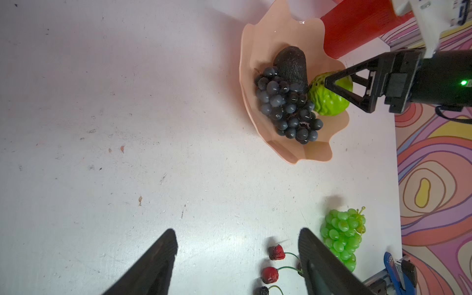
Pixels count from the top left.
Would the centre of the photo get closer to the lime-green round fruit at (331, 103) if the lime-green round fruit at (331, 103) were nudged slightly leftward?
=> yes
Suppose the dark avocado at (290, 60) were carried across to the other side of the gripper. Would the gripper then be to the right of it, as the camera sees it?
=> yes
